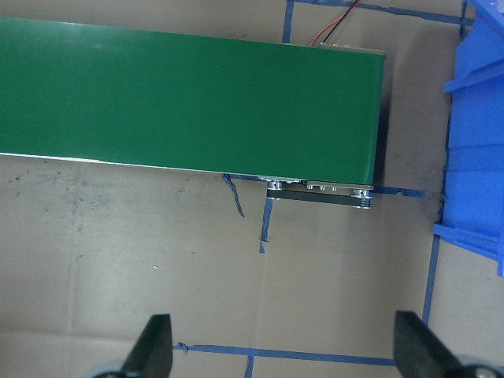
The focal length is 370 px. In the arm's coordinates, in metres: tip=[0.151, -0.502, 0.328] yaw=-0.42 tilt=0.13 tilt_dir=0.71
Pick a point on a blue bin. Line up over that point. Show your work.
Blue bin: at (473, 218)
Going straight down, the gripper lands at: (249, 234)
Error right in the image ~ 0.261 m
Error up in the image ~ 0.020 m
Image right, in the arm's axes = (cos(yaw), sin(yaw)) = (cos(-0.42), sin(-0.42)) = (0.913, -0.408)
Image up, in the arm's axes = (-sin(yaw), cos(yaw)) = (0.408, 0.913)
Move = error right * image right + error up * image up = 0.261 * (0.913, -0.408) + 0.020 * (0.408, 0.913) = (0.246, -0.088) m
Goal = tip + move = (0.151, -0.502) + (0.246, -0.088) = (0.397, -0.590) m
Length of the move = sqrt(0.246**2 + (-0.088)**2) = 0.261 m
Lined up before the move (within 0.02 m)? 0.261 >= 0.02, so no
